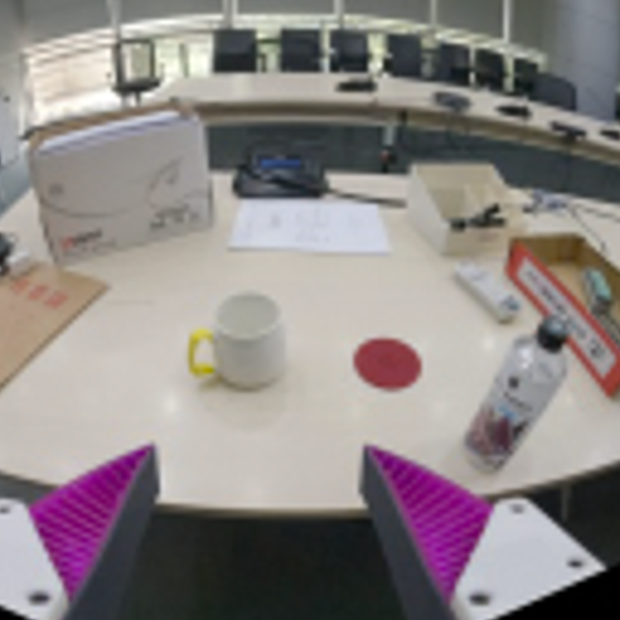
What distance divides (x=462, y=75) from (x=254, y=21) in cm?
272.0

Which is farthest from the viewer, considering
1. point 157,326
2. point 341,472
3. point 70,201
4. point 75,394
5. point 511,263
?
point 511,263

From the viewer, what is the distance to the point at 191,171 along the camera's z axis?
710mm

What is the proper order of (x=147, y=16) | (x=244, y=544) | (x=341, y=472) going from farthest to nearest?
(x=147, y=16) → (x=244, y=544) → (x=341, y=472)

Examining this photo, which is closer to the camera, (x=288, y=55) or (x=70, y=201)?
(x=70, y=201)

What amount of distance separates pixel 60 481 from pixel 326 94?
6.661 feet

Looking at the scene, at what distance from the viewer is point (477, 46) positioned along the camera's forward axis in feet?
15.512

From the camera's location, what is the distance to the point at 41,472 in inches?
14.90

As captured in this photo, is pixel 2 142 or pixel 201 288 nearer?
pixel 201 288

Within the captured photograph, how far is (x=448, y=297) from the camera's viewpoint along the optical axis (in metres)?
0.668

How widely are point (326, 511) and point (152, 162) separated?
60.3cm

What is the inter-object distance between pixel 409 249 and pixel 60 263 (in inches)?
25.64

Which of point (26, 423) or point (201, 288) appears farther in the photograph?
point (201, 288)

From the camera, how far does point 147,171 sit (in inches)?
26.19

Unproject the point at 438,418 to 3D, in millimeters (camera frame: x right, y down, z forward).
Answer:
(156, 131, 483)

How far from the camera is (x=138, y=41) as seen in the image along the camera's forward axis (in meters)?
3.878

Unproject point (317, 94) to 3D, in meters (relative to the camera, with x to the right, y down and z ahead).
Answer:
(0.057, -1.068, 1.917)

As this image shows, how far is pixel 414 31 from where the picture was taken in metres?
4.520

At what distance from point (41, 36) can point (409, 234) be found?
5381mm

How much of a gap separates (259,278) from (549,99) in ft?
12.320

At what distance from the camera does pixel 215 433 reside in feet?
1.482

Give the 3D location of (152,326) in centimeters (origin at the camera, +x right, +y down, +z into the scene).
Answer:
(-22.5, 2.6, 57.9)

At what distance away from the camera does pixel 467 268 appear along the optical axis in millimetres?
696
